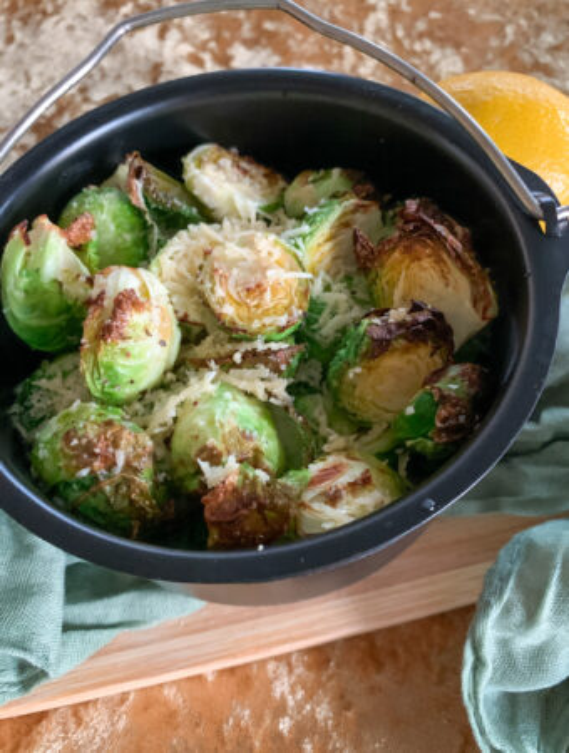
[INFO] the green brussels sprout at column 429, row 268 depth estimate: 37.0cm
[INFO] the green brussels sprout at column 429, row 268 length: 4.3cm
